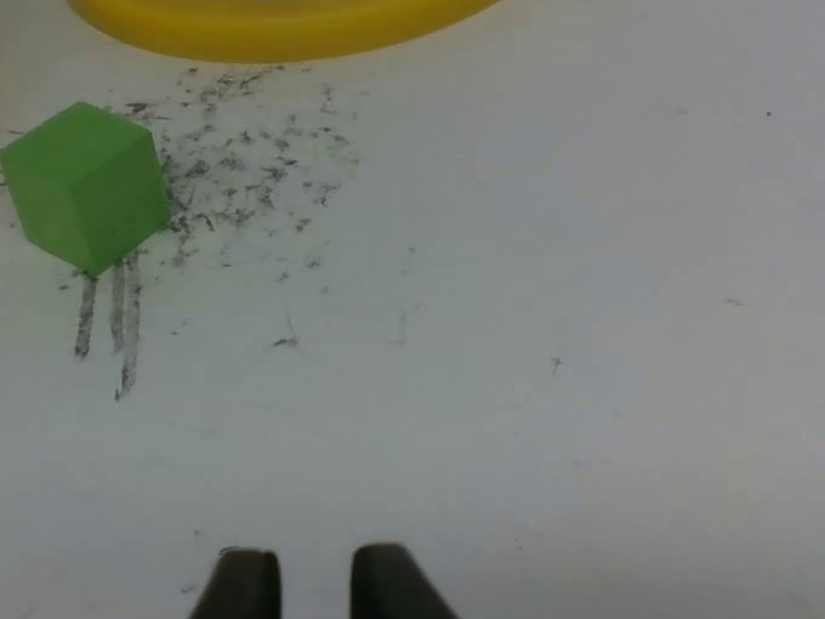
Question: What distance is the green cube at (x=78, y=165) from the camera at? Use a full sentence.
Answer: The distance from the camera to the green cube at (x=78, y=165) is 31.9 centimetres.

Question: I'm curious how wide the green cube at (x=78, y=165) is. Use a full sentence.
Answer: The estimated width of the green cube at (x=78, y=165) is 4.9 centimetres.

